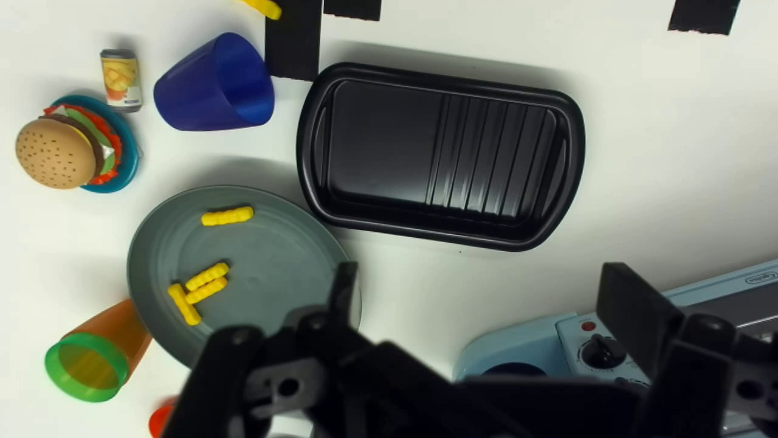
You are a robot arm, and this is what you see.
Query: If the goal is to get the blue cup farther from the photo's vertical midline, should I tap its right or left side?
Result: Right.
Query: If both sat the same distance from one lamp, which of the blue cup or the black baking pan at (441,156) would cast the smaller shadow?
Result: The blue cup.
